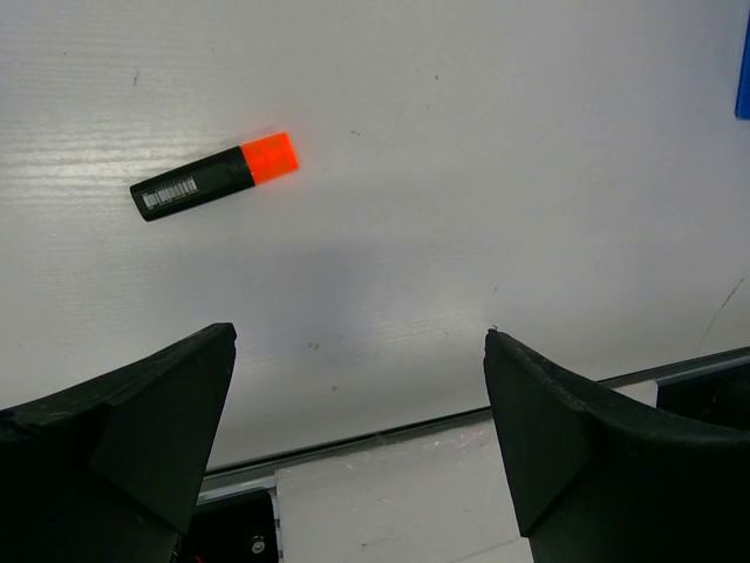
| the orange-capped highlighter at (x=243, y=167) horizontal side vs hand | left |
| the orange-capped highlighter at (x=243, y=167) forward distance from tips along the tool axis | 6 in |
